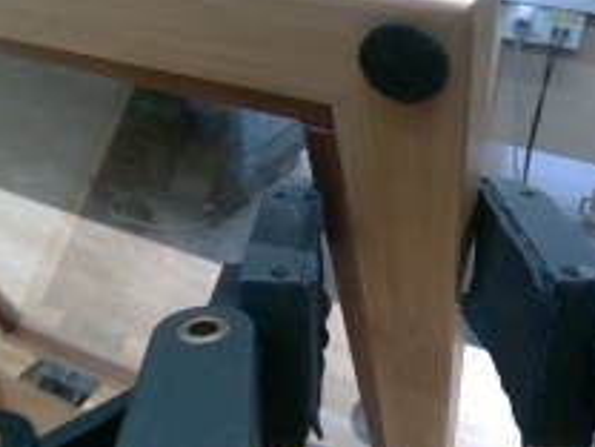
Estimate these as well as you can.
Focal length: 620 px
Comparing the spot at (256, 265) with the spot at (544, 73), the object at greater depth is the spot at (544, 73).
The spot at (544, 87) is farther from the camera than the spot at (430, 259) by 129.4 cm.
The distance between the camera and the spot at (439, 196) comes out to 8.2 cm.
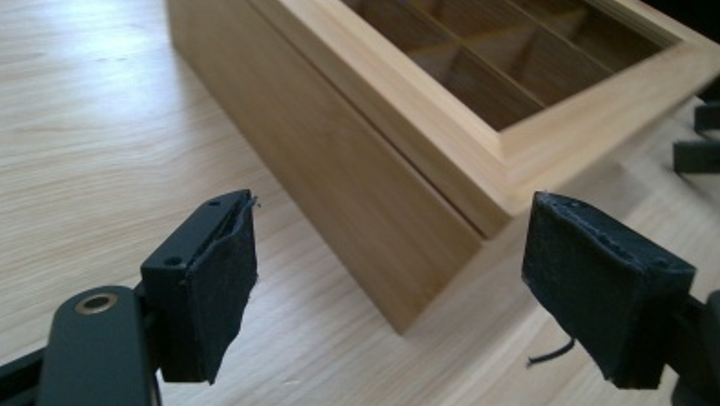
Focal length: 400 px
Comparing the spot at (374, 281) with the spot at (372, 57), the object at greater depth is the spot at (374, 281).
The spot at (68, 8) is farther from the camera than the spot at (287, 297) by 7.9 cm.
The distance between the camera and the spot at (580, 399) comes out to 17.2 cm.
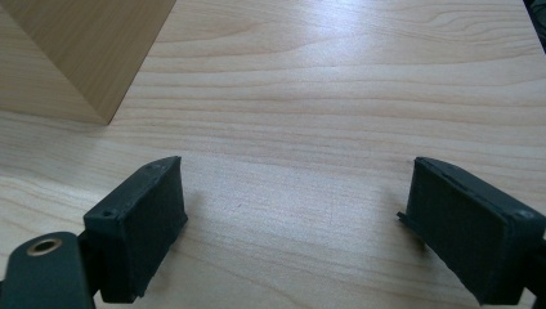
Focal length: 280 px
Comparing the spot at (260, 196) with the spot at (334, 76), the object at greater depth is the spot at (334, 76).
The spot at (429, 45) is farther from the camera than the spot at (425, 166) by 6.5 cm.
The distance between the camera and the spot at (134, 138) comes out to 11.7 cm.
